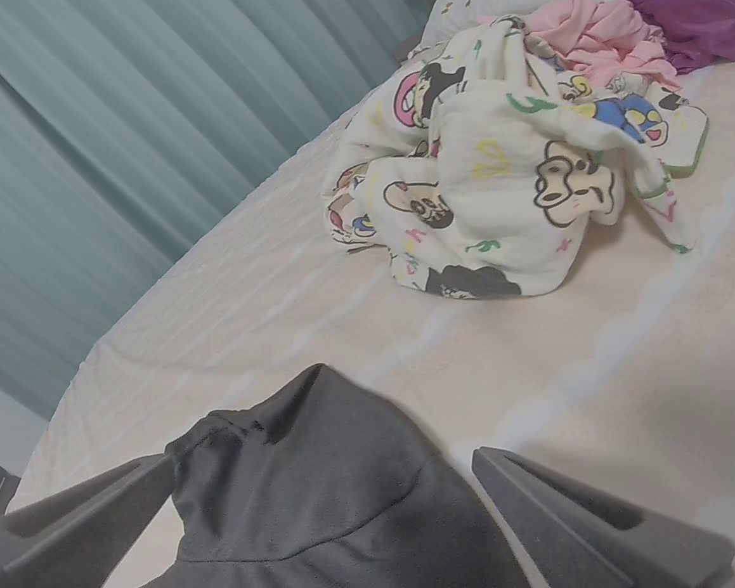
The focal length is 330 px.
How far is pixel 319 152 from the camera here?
715 millimetres

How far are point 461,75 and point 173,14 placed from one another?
1356mm

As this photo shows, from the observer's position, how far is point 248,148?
47.13 inches

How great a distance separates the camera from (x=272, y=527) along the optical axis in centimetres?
13.9

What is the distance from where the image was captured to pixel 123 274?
127.8cm

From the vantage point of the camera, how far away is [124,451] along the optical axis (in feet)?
0.995

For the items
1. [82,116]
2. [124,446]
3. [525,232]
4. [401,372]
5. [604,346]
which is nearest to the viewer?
[604,346]

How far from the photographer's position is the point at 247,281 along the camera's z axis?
1.400 ft

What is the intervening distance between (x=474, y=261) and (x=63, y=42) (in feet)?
5.333

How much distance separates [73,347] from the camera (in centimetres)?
136.7

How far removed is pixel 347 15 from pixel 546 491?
1504 mm

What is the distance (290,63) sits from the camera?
1083 millimetres

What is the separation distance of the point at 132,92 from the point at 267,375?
4.426 feet

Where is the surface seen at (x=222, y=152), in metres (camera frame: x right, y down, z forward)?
(-0.567, -0.572, 1.170)

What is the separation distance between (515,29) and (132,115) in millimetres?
1397

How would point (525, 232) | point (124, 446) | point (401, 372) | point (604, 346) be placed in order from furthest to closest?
point (124, 446)
point (401, 372)
point (525, 232)
point (604, 346)

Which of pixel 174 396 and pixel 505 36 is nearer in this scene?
pixel 505 36

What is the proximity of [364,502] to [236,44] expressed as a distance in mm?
1413

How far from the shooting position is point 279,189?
2.258 feet

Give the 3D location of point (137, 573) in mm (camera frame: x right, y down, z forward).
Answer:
(-165, 217, 164)

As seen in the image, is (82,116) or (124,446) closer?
(124,446)

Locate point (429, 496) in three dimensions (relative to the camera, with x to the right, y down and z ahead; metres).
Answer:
(0.026, 0.079, 0.118)

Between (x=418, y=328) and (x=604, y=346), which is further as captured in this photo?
(x=418, y=328)
